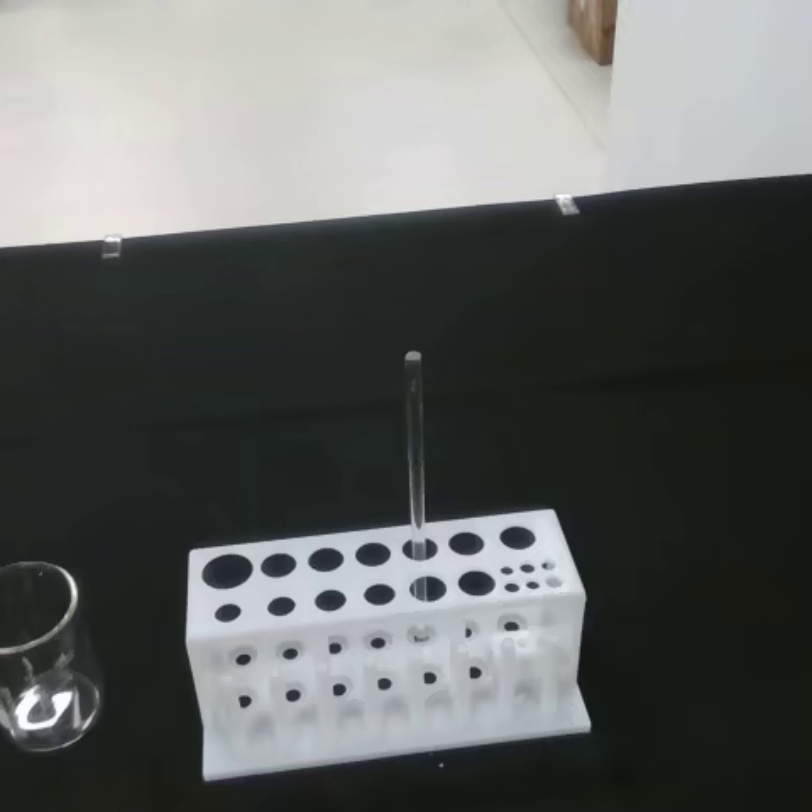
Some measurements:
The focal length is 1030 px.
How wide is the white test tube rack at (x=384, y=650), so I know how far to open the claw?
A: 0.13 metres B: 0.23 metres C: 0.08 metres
A: 0.13 metres
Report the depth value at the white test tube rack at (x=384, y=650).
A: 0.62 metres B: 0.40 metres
A: 0.62 metres
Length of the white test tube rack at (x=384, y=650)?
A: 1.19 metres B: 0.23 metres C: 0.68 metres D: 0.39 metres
B: 0.23 metres
